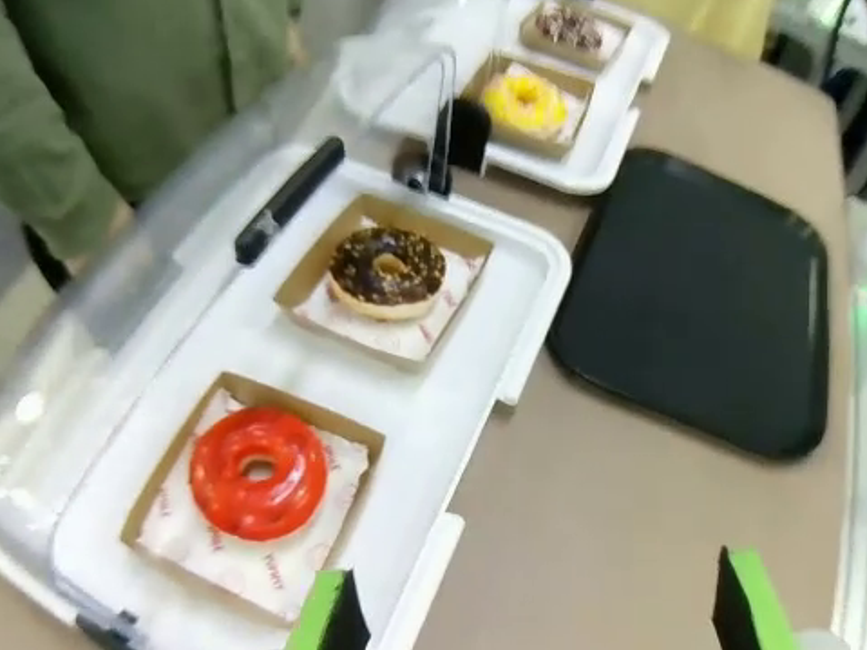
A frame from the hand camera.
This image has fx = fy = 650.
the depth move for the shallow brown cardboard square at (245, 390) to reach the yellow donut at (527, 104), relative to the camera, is farther
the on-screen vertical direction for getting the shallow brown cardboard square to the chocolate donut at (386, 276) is up
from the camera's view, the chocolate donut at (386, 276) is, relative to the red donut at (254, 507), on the right.
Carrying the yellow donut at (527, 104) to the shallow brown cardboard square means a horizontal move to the left in the frame.
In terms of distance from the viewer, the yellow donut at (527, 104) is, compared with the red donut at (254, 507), farther.
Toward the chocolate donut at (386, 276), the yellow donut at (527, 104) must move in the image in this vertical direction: down.
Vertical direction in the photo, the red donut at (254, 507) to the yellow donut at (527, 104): up.
